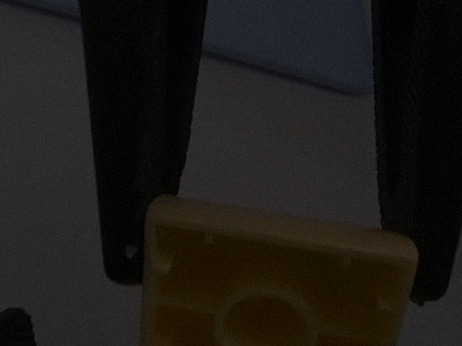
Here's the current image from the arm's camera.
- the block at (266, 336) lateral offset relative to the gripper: 1 millimeter right
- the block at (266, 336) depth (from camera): 72 millimeters
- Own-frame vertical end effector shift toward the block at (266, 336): up
